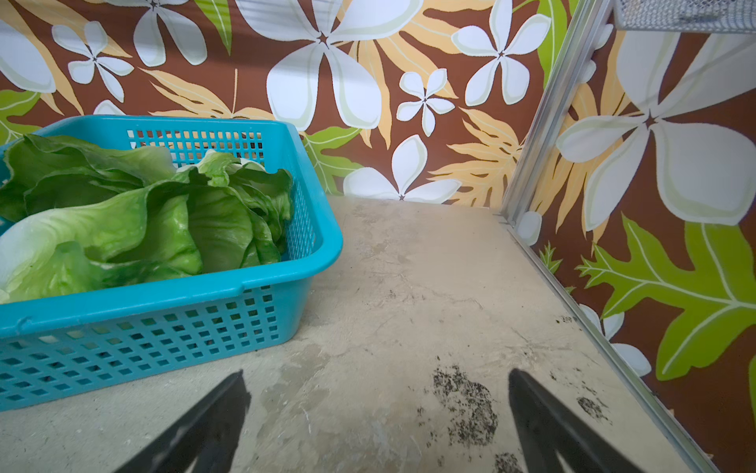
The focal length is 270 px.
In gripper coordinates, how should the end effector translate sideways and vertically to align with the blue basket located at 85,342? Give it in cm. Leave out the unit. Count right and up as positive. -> -16.4, -2.7
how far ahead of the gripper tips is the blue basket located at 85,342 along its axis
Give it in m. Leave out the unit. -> 0.043
